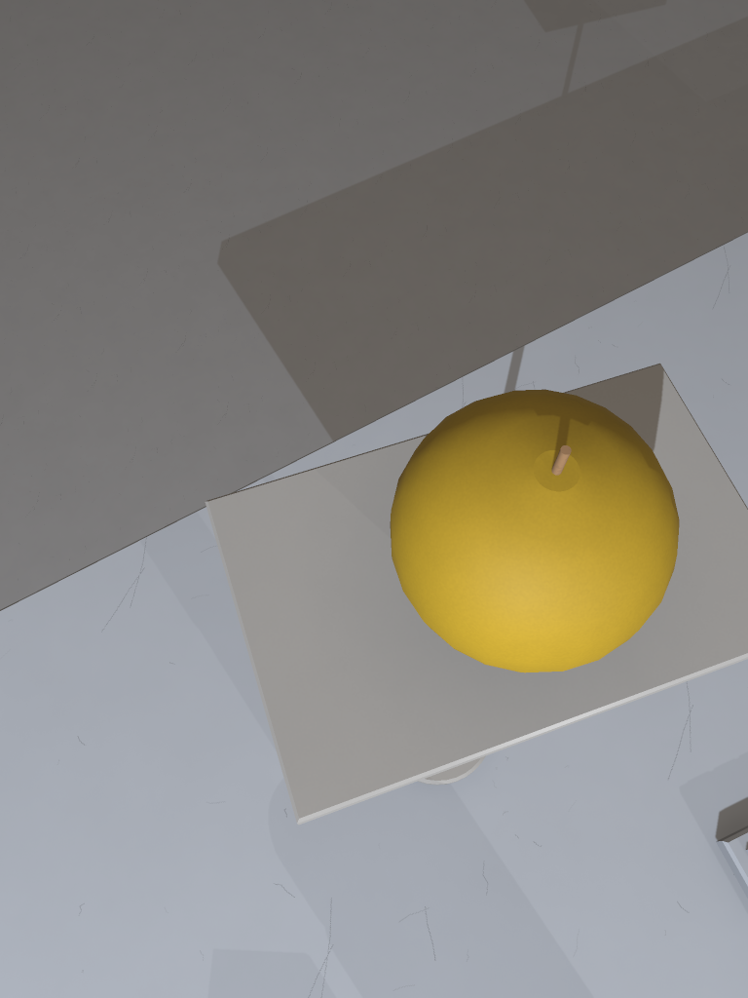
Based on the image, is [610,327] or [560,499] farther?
[610,327]

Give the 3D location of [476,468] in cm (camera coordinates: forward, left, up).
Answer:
(19.9, -2.5, 0.8)

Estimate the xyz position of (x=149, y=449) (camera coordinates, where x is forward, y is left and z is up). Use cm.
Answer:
(144.2, 40.1, 8.8)

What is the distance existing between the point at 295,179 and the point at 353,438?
4.204 feet

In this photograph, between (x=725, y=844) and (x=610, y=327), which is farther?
(x=610, y=327)

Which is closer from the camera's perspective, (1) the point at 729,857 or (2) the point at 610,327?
(1) the point at 729,857

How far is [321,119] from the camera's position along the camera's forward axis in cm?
180.7

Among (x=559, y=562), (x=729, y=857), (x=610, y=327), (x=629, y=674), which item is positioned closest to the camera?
(x=559, y=562)

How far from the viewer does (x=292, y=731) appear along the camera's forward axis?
0.239 meters

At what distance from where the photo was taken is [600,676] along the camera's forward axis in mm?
247

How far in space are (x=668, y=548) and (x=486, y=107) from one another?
1.863 meters

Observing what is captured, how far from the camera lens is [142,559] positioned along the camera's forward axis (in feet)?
1.903

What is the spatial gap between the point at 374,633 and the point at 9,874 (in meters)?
0.376

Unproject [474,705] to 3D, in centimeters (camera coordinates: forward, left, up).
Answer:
(24.3, -3.0, -6.2)

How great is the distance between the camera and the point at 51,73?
1.867 m

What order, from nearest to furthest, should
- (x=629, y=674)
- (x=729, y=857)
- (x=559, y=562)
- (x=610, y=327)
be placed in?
(x=559, y=562), (x=629, y=674), (x=729, y=857), (x=610, y=327)

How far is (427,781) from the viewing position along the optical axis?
0.509 m

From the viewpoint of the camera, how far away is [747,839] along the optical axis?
489 mm

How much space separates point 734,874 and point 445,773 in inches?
7.23

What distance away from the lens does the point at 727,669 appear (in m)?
0.548

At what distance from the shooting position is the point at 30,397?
1488 mm

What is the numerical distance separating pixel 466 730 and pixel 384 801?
0.298 m

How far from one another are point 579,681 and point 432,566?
75 millimetres
